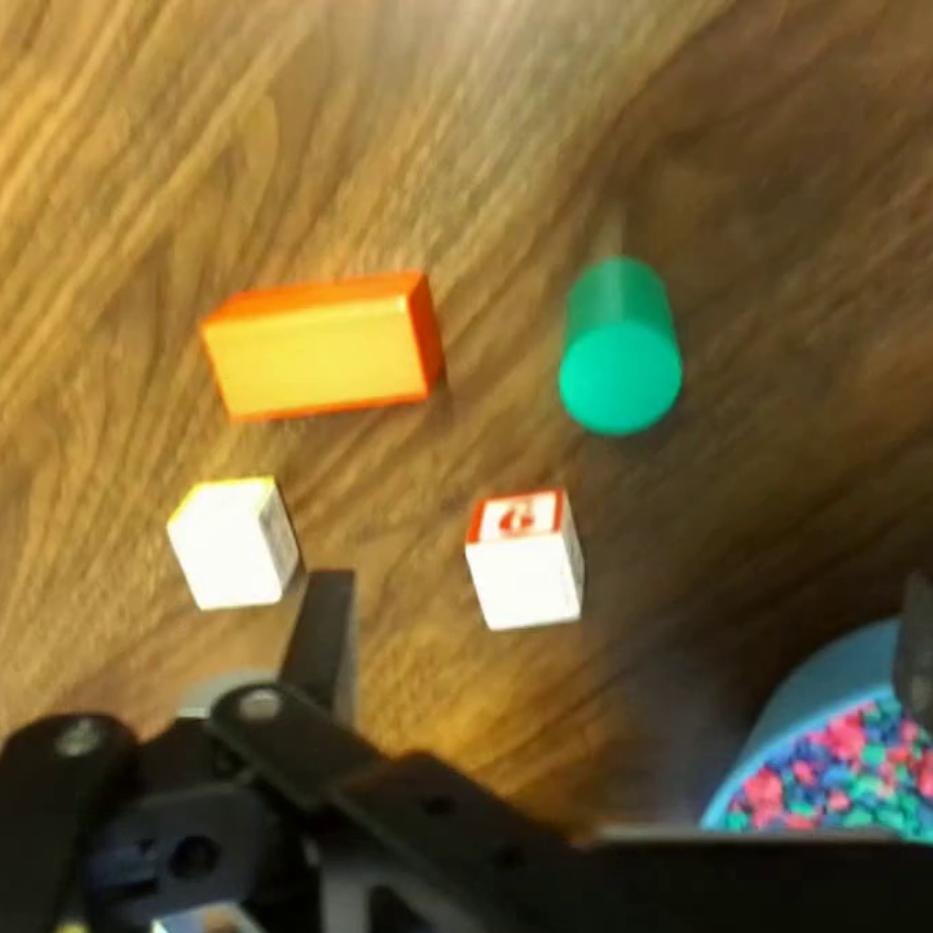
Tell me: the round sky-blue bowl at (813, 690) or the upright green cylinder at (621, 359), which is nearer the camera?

The upright green cylinder is closer.

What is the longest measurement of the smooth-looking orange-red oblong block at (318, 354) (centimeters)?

Around 6.5 centimeters, longest side.

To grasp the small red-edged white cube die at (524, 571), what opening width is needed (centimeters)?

Maybe 3.4 centimeters.

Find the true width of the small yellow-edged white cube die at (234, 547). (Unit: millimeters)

38 millimeters or so.

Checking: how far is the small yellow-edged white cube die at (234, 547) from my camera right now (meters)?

0.316 meters or so.

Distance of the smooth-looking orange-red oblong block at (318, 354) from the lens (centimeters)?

Around 27.8 centimeters.

